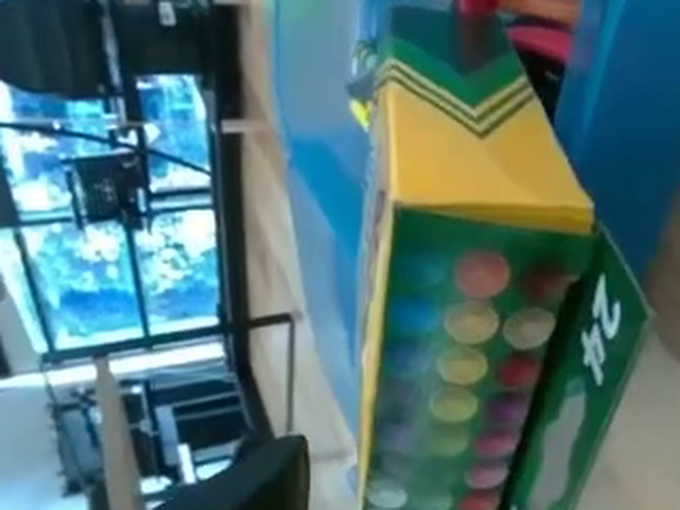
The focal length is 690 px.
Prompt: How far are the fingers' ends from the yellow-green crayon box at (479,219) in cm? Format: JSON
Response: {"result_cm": 4.1}

